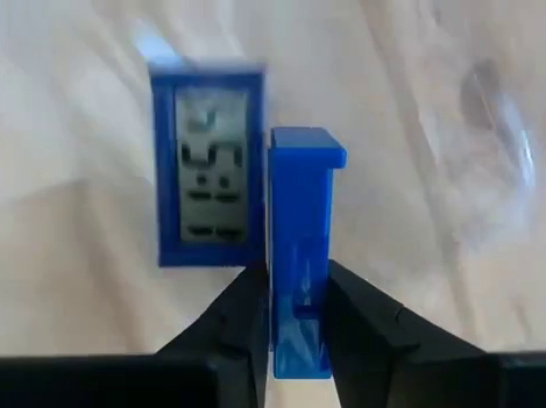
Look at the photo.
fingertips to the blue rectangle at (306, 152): 0.043 m
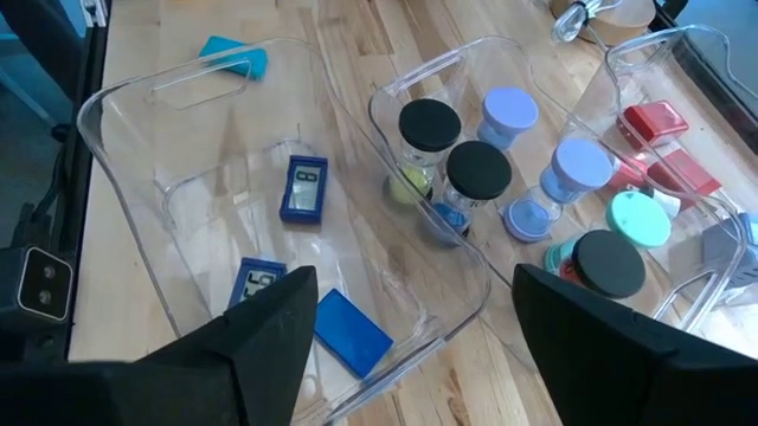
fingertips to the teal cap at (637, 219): 0.228 m
